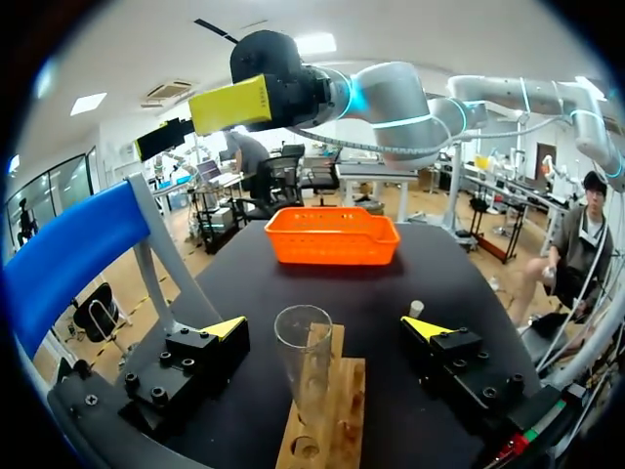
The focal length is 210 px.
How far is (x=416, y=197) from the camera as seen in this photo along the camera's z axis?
3.642 m

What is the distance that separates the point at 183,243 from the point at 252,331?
2701 mm

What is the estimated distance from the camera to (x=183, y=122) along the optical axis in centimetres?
12.9

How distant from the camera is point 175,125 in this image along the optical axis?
12.2 centimetres

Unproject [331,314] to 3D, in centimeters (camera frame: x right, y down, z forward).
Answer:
(1.6, 11.9, 34.1)

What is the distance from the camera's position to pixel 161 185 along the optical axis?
2501mm

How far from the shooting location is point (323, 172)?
277.6cm

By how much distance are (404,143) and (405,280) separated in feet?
0.888

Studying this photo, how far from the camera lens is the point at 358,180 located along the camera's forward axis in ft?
5.423

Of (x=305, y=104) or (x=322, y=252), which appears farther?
(x=322, y=252)

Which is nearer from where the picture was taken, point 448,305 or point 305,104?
point 305,104

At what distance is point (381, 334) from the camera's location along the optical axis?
29.5cm

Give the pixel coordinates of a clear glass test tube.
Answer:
[302,363]

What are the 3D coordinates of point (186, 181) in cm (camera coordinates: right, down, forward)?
(-201.4, -93.6, 248.2)

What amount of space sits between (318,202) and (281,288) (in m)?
2.851

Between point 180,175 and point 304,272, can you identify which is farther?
point 180,175

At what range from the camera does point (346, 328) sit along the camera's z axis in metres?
0.311

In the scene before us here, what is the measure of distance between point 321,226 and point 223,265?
11.11 inches
